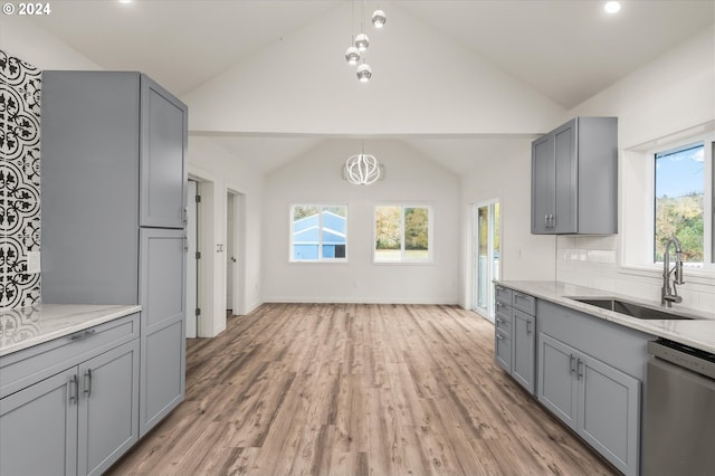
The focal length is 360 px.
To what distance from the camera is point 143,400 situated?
2.26 meters

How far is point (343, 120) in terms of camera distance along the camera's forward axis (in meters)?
3.68

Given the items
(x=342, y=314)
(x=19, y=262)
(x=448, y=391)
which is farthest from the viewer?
(x=342, y=314)

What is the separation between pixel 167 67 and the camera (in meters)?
3.23

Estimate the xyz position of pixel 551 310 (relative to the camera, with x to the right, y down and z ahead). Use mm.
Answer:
(1450, 539, 2686)

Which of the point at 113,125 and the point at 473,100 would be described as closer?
the point at 113,125

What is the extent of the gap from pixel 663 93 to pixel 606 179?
70 cm

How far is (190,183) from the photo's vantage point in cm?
474

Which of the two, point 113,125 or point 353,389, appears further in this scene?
point 353,389

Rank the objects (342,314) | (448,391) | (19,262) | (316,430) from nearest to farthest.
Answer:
1. (19,262)
2. (316,430)
3. (448,391)
4. (342,314)

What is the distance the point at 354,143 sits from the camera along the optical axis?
7305mm

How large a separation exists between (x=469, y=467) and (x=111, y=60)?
3882 millimetres

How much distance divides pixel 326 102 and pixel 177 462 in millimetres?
3222

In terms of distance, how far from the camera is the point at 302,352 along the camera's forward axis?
4.25 metres

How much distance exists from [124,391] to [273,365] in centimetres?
184

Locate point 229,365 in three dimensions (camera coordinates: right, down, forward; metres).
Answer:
(-1.34, 1.34, 3.77)

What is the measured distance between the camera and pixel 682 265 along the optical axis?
88.4 inches

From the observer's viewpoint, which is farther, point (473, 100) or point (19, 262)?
point (473, 100)

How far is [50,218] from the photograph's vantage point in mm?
2199

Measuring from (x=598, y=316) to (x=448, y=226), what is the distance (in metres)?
5.29

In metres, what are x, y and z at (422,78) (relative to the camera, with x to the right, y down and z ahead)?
(0.67, -1.64, 3.69)

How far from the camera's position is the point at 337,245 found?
7562 mm

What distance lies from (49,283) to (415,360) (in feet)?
10.8
